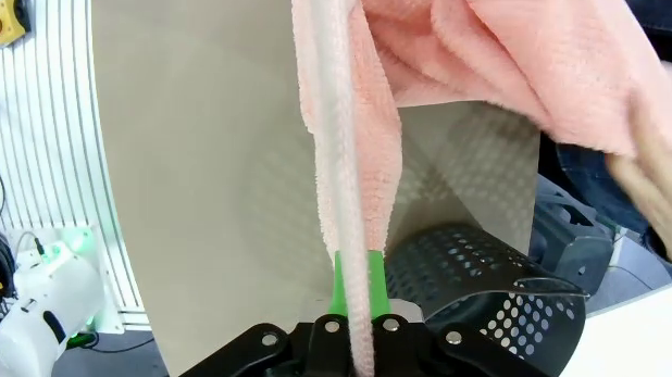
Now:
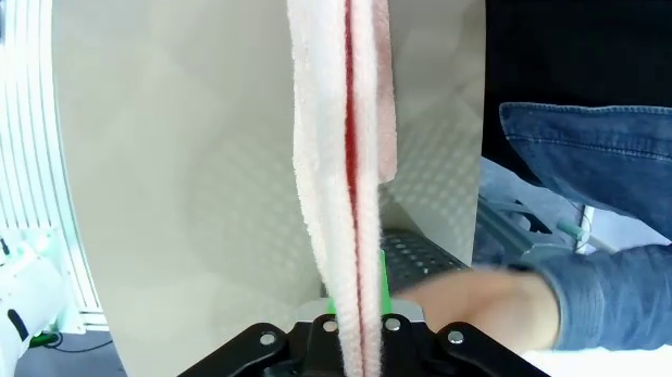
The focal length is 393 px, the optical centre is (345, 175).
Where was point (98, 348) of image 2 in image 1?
[137, 347]
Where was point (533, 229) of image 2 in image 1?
[573, 222]
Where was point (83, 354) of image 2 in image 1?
[120, 354]
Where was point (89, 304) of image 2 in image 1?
[129, 303]
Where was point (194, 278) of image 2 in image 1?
[243, 277]
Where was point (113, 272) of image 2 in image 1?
[157, 271]
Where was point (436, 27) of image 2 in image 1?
hidden
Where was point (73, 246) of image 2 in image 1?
[112, 244]
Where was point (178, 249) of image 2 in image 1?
[228, 246]
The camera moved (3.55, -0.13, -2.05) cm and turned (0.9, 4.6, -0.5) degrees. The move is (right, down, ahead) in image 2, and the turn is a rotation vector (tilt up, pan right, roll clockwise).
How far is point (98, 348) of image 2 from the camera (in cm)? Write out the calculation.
Match in image 1: (137, 347)
Lens distortion: too large to triangulate
Depth ≈ 155.1 cm
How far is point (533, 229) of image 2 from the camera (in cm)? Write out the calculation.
Match in image 1: (573, 222)
Lens distortion: too large to triangulate
Depth ≈ 137.8 cm
